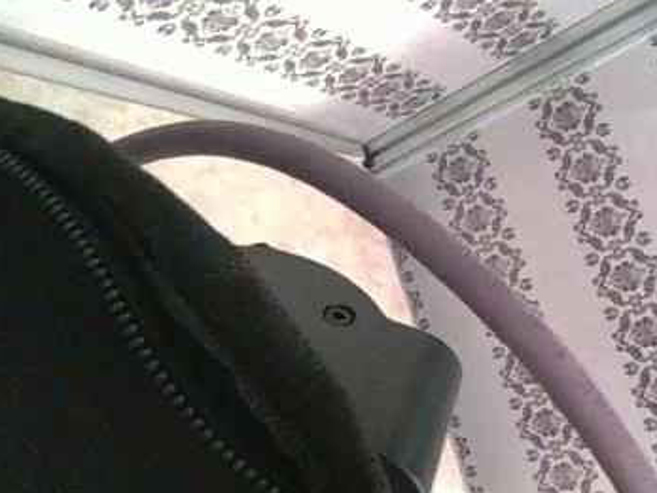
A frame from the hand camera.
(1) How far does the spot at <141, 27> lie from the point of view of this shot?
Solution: The camera is 0.566 meters from the spot at <141, 27>.
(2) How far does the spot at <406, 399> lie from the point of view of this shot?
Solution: The camera is 0.130 meters from the spot at <406, 399>.
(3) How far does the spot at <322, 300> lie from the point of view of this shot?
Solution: The camera is 0.149 meters from the spot at <322, 300>.
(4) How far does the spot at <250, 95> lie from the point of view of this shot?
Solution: The camera is 0.705 meters from the spot at <250, 95>.
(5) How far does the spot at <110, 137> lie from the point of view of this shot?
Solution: The camera is 0.546 meters from the spot at <110, 137>.
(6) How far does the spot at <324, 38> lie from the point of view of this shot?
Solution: The camera is 0.655 meters from the spot at <324, 38>.
